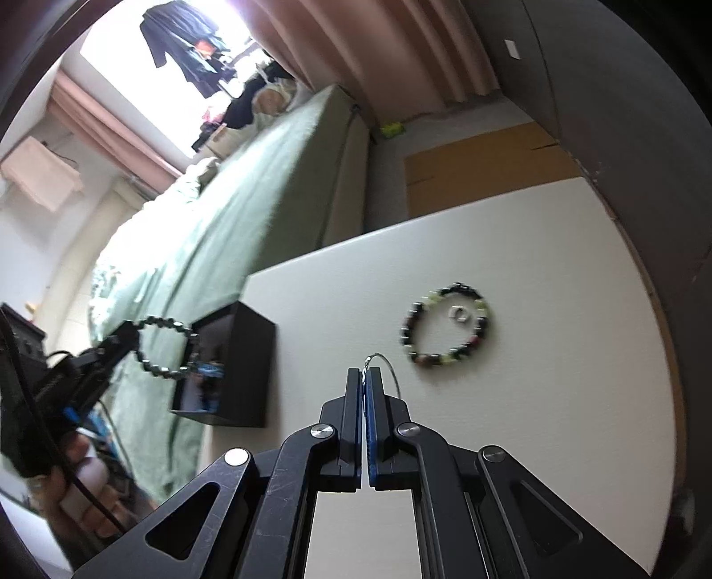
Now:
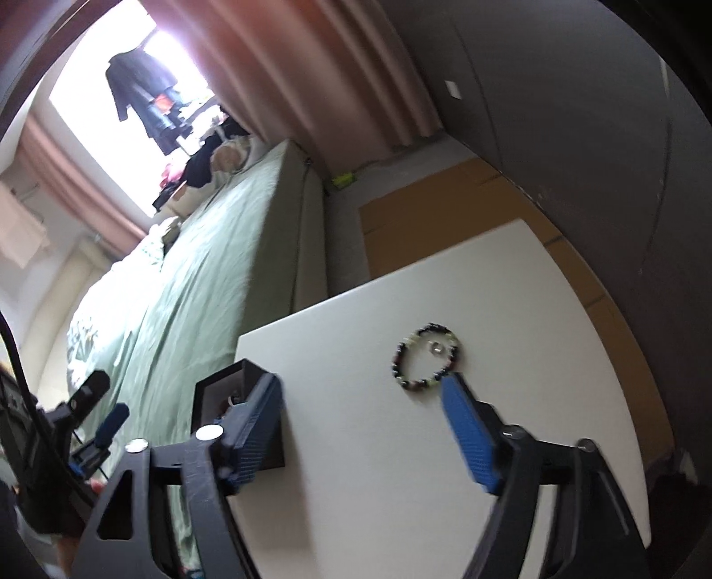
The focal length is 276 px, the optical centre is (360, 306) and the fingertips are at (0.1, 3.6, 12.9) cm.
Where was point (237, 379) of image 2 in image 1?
[229, 323]
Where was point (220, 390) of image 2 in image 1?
[217, 333]
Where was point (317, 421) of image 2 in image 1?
[308, 382]
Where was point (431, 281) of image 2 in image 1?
[466, 232]
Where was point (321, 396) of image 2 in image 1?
[317, 354]
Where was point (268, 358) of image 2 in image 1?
[269, 303]
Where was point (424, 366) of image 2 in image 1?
[442, 336]
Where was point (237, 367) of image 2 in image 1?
[227, 311]
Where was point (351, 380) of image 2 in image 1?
[352, 339]
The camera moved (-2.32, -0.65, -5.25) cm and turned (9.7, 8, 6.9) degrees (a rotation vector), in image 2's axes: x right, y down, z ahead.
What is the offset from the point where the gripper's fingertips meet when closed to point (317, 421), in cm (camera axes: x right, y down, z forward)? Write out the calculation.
In image 1: (308, 382)
Lens distortion: small
Without the rotation = (308, 382) rotated by (-9.7, -8, -6.9) degrees = (275, 448)
Parallax in x = 275 − 317 = -42 px
Pixels from centre = 275 − 360 = -85 px
Depth = (focal length × move right − pixels from centre × move ahead) / parallax = (276 × (-2.32) − (-85) × (-5.25)) / (-42) = (-640.32 − 446.25) / (-42) = -1086.57 / (-42) = 25.9 cm
Right of the camera ≈ -4.3 cm
Down from the camera ≈ 11.6 cm
From the fingertips = (right, down, depth) − fingertips = (-4.3, 11.6, 25.9) − (0.1, 3.6, 12.9) = (-4.4, 8.0, 13.0) cm
Would closing now pinch that exact spot? no
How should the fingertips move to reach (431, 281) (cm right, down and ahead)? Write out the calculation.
In image 1: (466, 232)
Lens distortion: too large to triangulate
Depth by eye ≈ 28.5 cm
Right of the camera ≈ 7.6 cm
Down from the camera ≈ -2.6 cm
From the fingertips = (right, down, depth) − fingertips = (7.6, -2.6, 28.5) − (0.1, 3.6, 12.9) = (7.5, -6.2, 15.6) cm
Would closing now pinch that exact spot? no
